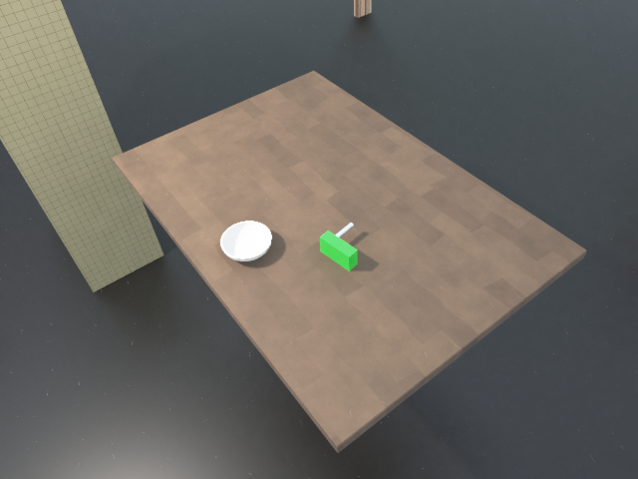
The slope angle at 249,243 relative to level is 0°.
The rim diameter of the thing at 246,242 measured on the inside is 11 centimetres.
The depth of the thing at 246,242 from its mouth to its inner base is 3 centimetres.
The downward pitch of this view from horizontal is 48°.
